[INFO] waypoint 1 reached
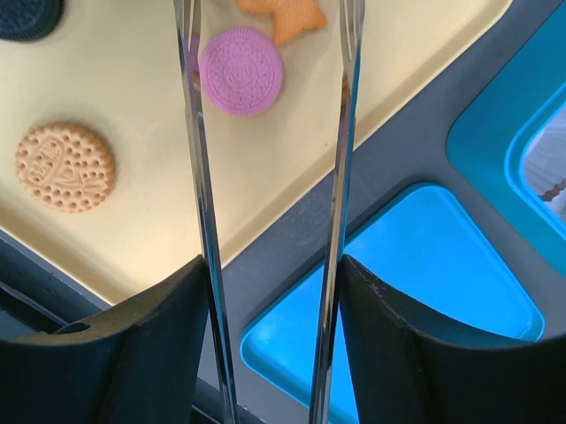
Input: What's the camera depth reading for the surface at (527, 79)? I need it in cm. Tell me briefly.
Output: Somewhere near 19 centimetres.
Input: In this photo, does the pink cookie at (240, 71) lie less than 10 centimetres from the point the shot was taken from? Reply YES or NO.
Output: NO
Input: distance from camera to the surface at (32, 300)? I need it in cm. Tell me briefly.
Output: I'd say 24 centimetres.
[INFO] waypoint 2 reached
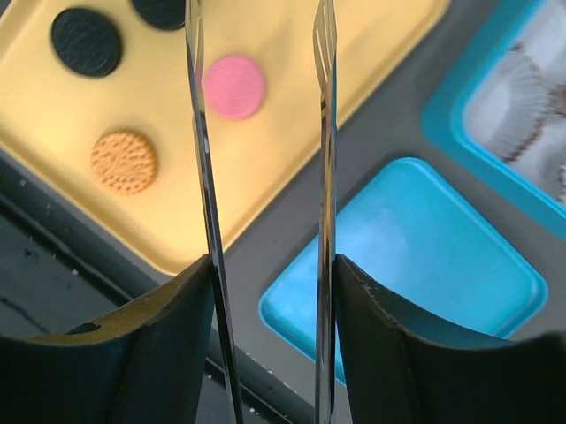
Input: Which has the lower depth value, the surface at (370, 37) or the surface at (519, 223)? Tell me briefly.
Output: The surface at (370, 37) is the nearer one.
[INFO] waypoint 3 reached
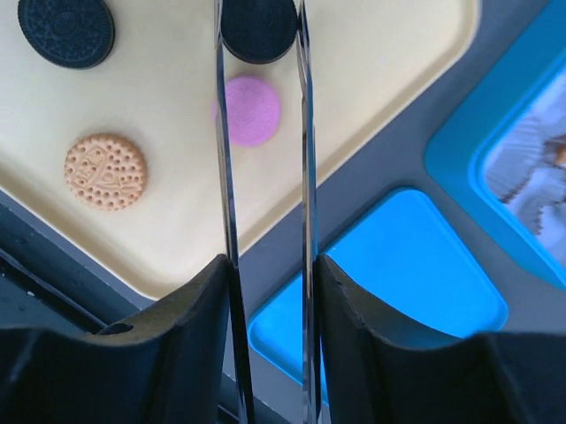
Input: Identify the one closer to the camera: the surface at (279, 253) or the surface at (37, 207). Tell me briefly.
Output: The closer one is the surface at (37, 207).
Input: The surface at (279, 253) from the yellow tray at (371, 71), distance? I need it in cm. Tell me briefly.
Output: ~15 centimetres
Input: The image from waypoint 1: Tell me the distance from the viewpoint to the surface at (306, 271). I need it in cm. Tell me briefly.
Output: Somewhere near 24 centimetres.
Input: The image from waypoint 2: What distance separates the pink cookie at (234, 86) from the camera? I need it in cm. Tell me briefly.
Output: Depth: 25 centimetres.
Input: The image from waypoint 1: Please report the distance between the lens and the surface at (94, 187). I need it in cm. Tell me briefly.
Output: Roughly 19 centimetres.
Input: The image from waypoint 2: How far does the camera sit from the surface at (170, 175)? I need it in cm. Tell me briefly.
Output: I'd say 27 centimetres.
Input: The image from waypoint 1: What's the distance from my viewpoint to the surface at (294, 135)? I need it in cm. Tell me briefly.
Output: Estimated at 20 centimetres.
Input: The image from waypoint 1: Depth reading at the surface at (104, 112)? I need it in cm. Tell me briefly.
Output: Somewhere near 19 centimetres.
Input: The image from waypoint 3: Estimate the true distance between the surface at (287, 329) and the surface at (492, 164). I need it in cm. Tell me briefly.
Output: ~21 centimetres
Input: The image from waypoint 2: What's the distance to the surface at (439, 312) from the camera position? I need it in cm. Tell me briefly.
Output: It's 30 centimetres away.
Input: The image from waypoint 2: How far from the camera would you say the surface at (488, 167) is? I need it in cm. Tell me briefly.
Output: 23 centimetres from the camera.
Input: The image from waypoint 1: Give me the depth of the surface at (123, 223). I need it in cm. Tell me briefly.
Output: The surface at (123, 223) sits about 21 centimetres away.
